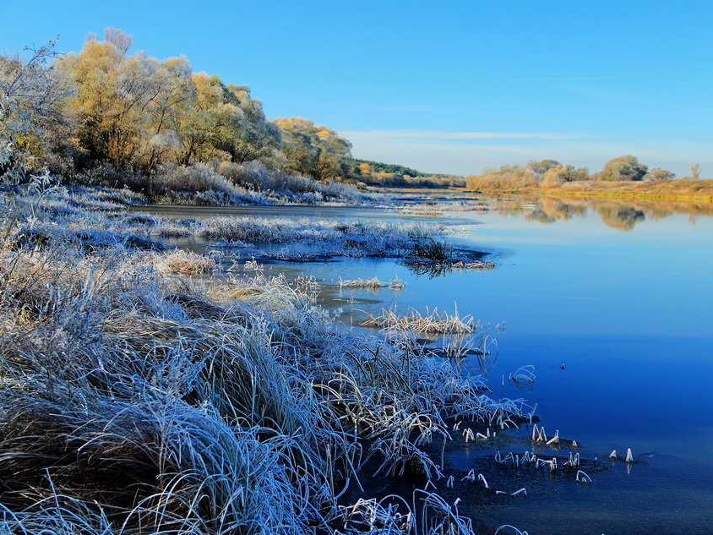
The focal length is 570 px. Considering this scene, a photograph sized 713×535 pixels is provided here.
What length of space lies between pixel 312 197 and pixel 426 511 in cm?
3432

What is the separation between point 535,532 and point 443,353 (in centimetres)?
269

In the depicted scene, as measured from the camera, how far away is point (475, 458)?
10.9 ft

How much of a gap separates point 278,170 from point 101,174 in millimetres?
16424

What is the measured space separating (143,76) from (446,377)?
109 feet

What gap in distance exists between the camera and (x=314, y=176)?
183ft

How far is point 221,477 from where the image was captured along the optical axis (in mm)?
2230

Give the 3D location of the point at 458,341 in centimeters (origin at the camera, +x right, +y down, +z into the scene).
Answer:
(97, 70, 544)

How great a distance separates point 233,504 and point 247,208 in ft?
82.0

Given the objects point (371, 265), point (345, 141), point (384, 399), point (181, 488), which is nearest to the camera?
point (181, 488)

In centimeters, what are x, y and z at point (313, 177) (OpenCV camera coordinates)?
(-416, -882, 5568)

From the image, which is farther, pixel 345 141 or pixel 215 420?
pixel 345 141

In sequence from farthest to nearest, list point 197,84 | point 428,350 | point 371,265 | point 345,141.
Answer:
point 345,141, point 197,84, point 371,265, point 428,350

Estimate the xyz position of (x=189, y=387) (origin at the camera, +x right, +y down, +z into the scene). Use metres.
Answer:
(-0.81, 0.59, 2.79)

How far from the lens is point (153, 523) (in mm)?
2177

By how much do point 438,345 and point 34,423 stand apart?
380 centimetres

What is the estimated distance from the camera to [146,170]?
3096 cm

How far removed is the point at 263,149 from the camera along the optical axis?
145 feet

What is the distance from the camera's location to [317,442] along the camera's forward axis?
320cm

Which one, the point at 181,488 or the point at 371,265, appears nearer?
the point at 181,488

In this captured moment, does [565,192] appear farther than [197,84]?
Yes

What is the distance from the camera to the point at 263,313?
14.0 feet

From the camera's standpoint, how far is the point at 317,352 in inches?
174
